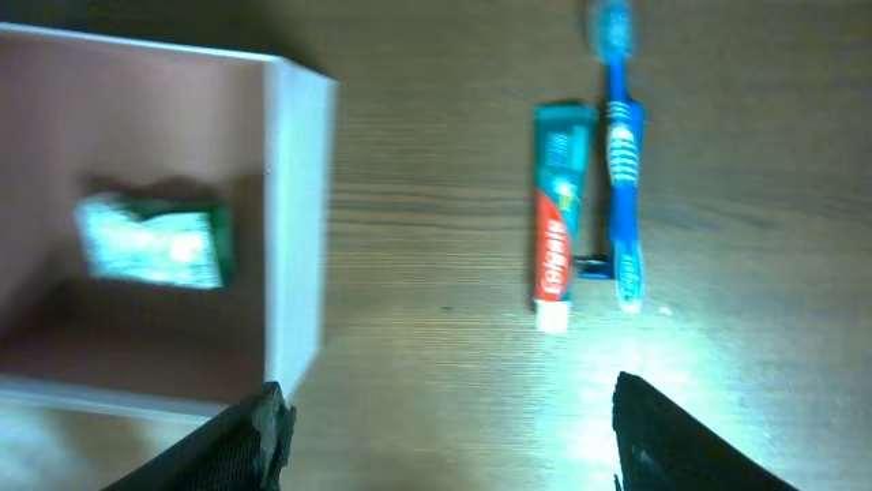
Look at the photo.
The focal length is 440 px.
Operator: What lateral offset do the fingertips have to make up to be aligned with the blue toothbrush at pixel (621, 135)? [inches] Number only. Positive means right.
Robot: 4.4
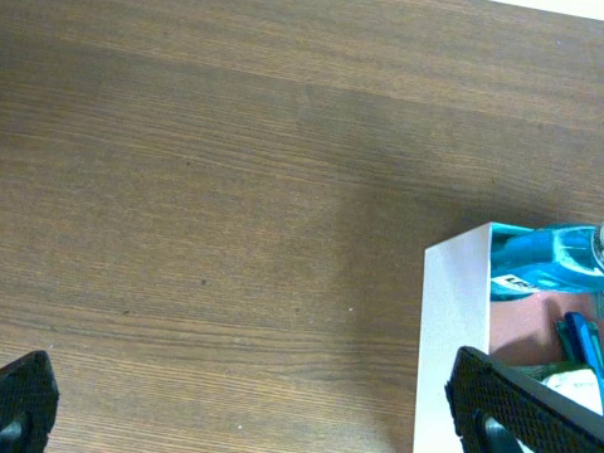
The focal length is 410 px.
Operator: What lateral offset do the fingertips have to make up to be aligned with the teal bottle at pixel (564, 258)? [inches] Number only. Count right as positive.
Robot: 7.0
